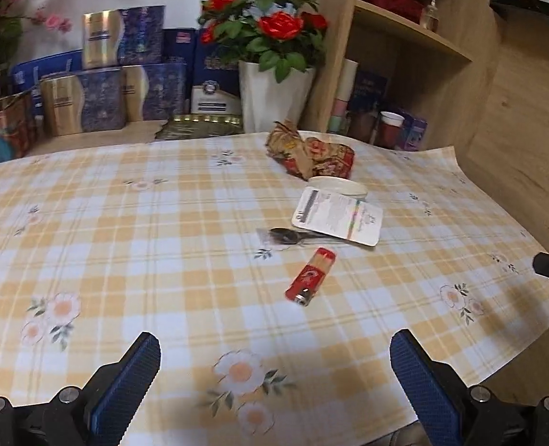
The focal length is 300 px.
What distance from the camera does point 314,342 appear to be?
234mm

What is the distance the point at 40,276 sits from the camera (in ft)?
0.753

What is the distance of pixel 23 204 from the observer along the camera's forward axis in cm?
31.8

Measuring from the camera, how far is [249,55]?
53.7 cm

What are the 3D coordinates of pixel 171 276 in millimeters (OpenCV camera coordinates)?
(-99, 50, 268)

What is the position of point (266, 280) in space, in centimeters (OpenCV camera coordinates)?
(-0.8, 5.6, 28.4)

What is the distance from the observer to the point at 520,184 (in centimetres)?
61.1

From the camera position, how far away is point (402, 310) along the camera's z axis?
278mm

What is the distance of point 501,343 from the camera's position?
251mm

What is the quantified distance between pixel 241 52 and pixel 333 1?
250mm

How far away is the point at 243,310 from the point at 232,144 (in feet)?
1.272

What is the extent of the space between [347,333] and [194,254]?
0.172m

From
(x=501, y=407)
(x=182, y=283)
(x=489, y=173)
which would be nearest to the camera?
(x=501, y=407)

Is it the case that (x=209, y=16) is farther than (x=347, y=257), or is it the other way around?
(x=209, y=16)

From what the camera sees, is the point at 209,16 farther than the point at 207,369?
Yes

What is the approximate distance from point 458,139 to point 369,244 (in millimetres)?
676

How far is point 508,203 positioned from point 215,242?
2.663 ft

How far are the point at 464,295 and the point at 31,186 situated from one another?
658 millimetres

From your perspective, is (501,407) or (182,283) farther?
(182,283)

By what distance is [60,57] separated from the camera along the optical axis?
57.4 cm

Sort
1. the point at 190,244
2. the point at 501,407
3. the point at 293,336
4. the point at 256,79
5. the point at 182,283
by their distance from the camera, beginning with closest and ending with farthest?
the point at 501,407 → the point at 293,336 → the point at 182,283 → the point at 190,244 → the point at 256,79

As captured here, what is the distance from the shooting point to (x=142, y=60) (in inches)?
24.17

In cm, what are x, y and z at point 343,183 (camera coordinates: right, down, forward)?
(10.9, -6.4, 46.0)
